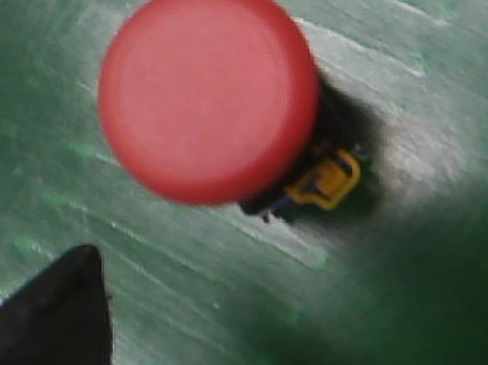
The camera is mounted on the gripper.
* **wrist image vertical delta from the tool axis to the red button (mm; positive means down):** -32
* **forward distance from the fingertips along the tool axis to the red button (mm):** 12
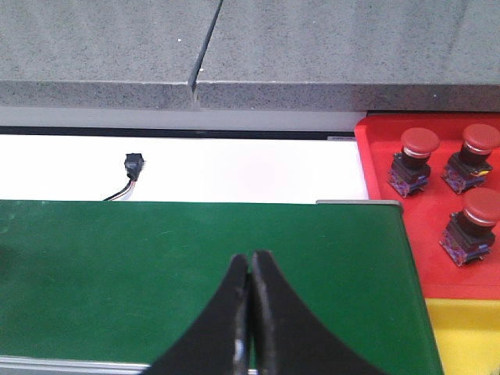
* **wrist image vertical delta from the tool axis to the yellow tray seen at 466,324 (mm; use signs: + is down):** 166
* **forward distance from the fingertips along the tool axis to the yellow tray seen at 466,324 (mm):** 175
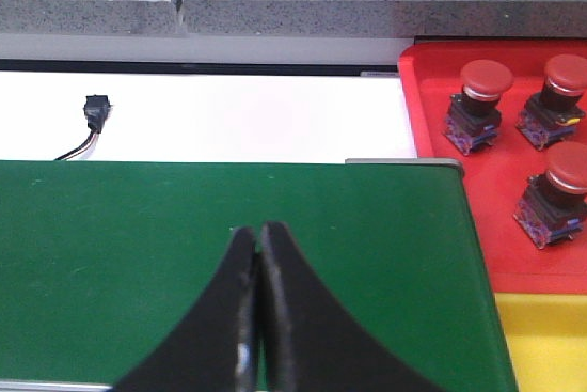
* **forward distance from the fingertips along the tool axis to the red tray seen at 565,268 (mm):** 216
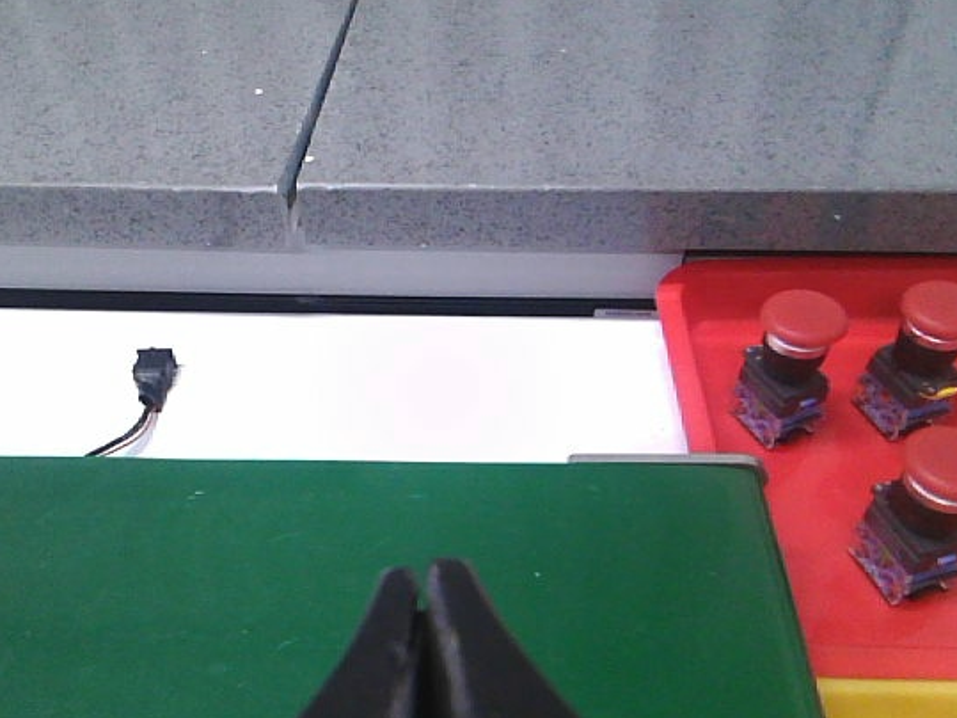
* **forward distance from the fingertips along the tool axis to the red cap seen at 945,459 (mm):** 215
